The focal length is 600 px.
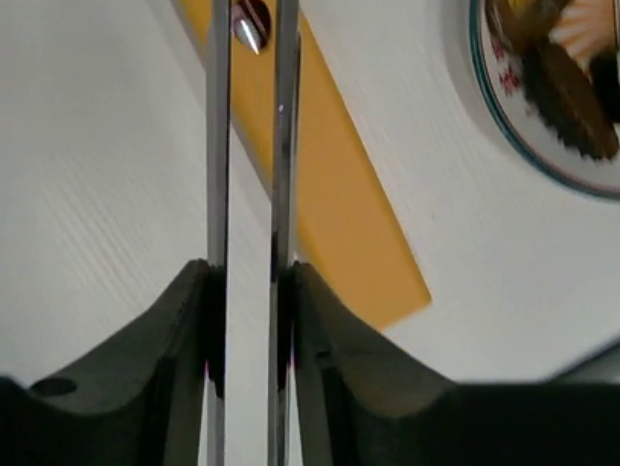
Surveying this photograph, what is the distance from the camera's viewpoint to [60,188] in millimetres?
296

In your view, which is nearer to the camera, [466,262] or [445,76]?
[445,76]

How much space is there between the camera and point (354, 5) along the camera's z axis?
0.987 ft

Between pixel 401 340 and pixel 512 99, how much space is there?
147 mm

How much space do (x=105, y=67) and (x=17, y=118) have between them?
5.1cm

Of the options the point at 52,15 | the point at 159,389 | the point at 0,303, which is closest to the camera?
the point at 159,389

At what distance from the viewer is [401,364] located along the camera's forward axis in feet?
0.28

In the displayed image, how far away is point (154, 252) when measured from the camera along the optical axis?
0.31 meters

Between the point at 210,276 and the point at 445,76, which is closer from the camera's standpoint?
the point at 210,276

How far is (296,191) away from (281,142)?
0.03 meters

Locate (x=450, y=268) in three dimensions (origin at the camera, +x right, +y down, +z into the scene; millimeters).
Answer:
(79, 20, 347)

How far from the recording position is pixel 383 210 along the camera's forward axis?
0.30 metres

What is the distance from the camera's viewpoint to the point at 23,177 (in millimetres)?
291

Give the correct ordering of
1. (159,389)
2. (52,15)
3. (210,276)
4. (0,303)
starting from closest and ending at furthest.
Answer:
(159,389) → (210,276) → (52,15) → (0,303)

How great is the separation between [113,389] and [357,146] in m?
0.24

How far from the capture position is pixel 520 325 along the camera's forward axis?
1.195ft

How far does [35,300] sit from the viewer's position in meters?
0.31

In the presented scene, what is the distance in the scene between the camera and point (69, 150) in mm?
292

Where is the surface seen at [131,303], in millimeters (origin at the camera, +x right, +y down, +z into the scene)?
(-97, 38, 319)

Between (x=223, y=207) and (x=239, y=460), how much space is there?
0.501 feet

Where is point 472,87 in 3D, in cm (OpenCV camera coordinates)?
(8.7, -7.9, 32.3)

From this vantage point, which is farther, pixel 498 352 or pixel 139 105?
pixel 498 352

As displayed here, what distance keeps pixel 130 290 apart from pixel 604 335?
0.28 m
